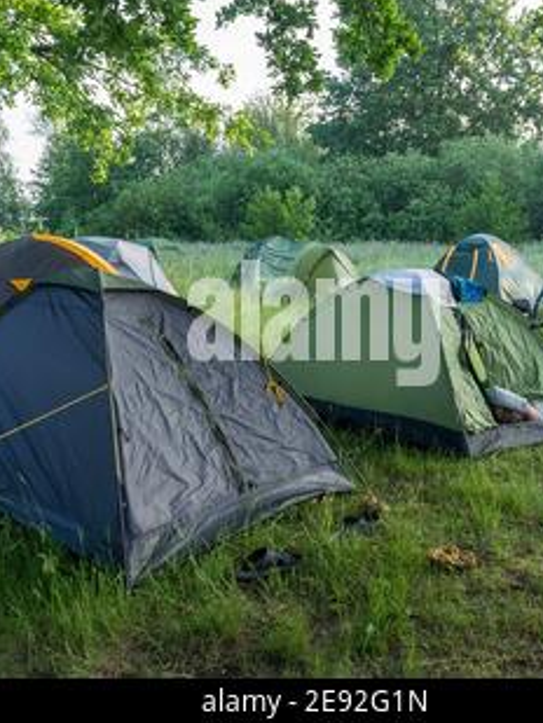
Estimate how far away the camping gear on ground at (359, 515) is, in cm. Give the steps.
Edges: (342, 533), (379, 498)
Real size ≈ 27.1 cm
Size in pixels = √((379 − 342)² + (533 − 498)²) = 51 px
Focal length ≈ 780 px
Depth = focal length × real size ÷ size in pixels = 780 × 27.1 ÷ 51 = 414.5 cm
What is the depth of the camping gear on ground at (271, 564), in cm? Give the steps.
Edges: (235, 578), (300, 554)
Real size ≈ 32.0 cm
Size in pixels = √((300 − 235)² + (578 − 554)²) = 69 px
Depth = focal length × real size ÷ size in pixels = 780 × 32.0 ÷ 69 = 361.7 cm
